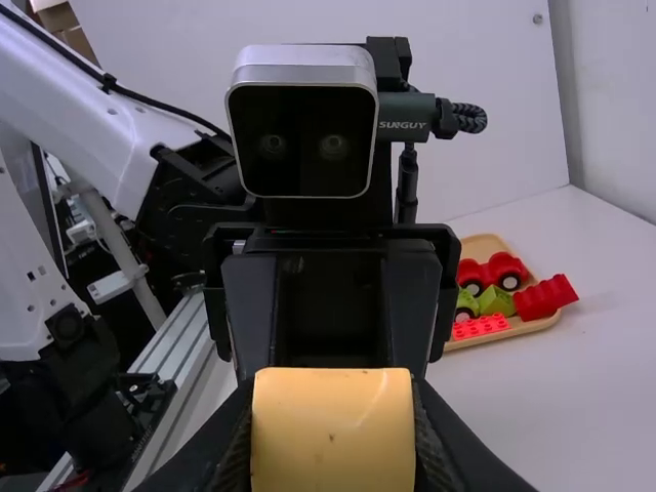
The block near (333, 428) and pixel (281, 38) sit about 692 millimeters from each other.
The block near (333, 428) is at a depth of 77 millimeters.
The depth of pixel (517, 40) is 658 millimeters.
The picture puts pixel (281, 38) at a depth of 650 millimeters.
From the viewpoint of this photo, pixel (371, 186) is 157 millimeters away.
Looking through the camera, pixel (322, 442) is about 77 millimeters away.
The distance between the lens and pixel (408, 359) is 116 millimeters.
Comparing how far pixel (533, 86) and pixel (416, 459) are from the camera, the farther is pixel (533, 86).
